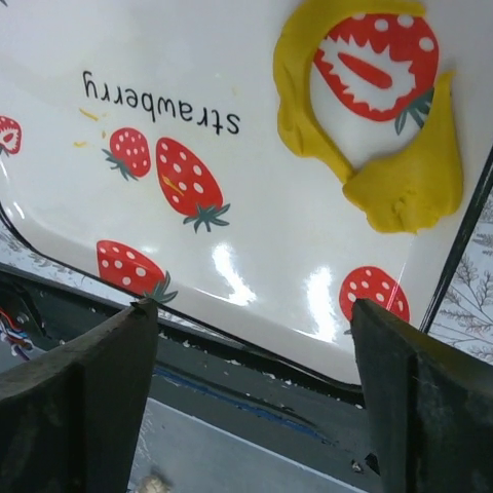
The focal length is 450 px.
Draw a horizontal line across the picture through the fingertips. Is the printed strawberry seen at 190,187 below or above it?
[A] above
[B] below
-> [A] above
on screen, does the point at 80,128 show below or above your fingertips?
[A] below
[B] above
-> [B] above
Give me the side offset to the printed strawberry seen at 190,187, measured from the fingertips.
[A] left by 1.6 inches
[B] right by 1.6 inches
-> [A] left by 1.6 inches
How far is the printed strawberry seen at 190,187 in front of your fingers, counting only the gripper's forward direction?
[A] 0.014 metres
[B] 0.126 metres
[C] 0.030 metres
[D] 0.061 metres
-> [B] 0.126 metres
